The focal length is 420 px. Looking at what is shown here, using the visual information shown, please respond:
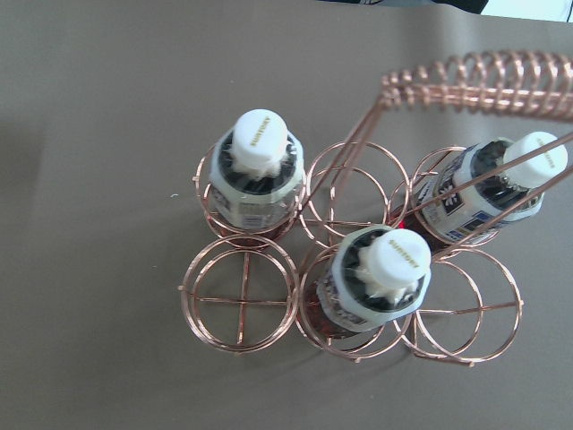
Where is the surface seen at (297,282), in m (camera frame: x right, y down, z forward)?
(0.011, 0.066, 0.424)

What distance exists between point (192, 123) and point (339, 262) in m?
0.270

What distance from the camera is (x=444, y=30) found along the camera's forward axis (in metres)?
0.542

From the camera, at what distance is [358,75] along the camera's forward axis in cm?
51.2

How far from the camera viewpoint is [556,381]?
43.0 centimetres

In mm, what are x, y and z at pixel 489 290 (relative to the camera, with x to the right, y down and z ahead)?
(219, 79, 451)

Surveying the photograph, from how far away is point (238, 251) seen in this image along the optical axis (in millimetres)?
433

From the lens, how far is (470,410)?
1.360 feet

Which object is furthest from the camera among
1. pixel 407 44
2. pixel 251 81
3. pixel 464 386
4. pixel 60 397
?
pixel 407 44

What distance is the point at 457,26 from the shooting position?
1.791 feet

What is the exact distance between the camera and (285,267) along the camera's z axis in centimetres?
43.9

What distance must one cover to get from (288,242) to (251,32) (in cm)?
26.9

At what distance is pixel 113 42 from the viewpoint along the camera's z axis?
0.497 metres

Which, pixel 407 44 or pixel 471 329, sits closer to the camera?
pixel 471 329

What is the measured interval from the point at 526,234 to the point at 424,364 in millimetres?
192

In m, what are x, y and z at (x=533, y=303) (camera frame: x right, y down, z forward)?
(0.267, 0.093, 0.451)

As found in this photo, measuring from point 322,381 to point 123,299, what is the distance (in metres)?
0.214

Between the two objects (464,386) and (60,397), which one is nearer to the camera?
(60,397)

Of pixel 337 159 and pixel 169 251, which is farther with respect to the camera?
pixel 337 159

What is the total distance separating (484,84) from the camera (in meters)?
0.224

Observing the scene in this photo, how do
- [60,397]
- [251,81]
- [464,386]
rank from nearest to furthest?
1. [60,397]
2. [464,386]
3. [251,81]

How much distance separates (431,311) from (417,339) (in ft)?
0.109

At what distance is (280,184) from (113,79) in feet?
0.985
